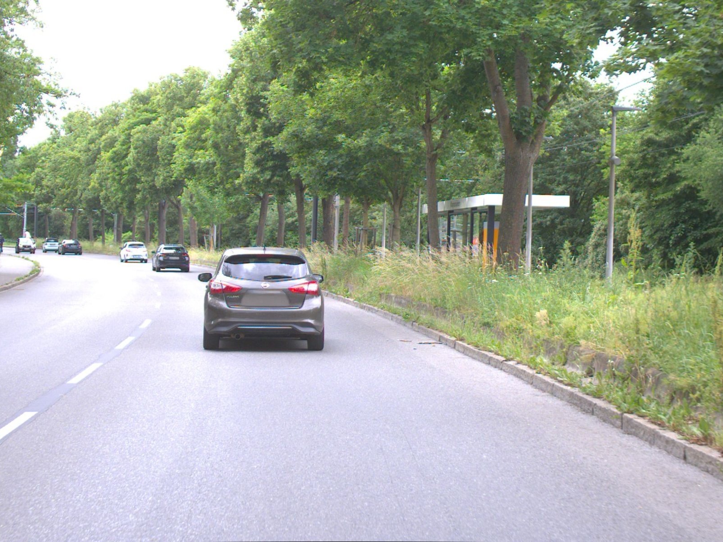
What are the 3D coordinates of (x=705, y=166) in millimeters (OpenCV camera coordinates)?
(13814, -4155, 62364)

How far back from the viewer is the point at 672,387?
13354mm

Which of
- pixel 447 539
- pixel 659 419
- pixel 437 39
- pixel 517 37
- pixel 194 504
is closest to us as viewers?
pixel 447 539

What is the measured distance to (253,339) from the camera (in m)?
21.7

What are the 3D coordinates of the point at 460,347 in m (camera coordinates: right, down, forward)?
(1.54, 1.18, 24.27)

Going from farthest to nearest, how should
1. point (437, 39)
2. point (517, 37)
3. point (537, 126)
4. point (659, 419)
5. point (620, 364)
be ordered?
point (537, 126) → point (437, 39) → point (517, 37) → point (620, 364) → point (659, 419)

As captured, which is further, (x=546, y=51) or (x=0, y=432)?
(x=546, y=51)

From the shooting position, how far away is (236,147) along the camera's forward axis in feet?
250

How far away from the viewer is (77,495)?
9.48 metres

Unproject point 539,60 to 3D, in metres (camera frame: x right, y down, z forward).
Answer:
(3.46, -4.06, 30.05)

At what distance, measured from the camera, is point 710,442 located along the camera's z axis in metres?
11.2

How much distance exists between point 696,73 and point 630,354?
371 centimetres

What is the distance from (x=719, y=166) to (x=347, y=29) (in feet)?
117

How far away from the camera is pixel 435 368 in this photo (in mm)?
19668

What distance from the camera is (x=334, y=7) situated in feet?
89.0

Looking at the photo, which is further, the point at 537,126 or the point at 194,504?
the point at 537,126

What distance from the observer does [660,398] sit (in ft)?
45.4

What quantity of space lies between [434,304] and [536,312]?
1060 centimetres

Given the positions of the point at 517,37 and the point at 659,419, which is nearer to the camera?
the point at 659,419

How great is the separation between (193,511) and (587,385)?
24.1ft

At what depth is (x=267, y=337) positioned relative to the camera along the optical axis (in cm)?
2227

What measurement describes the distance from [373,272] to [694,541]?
115 ft

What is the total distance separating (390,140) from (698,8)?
96.0 feet
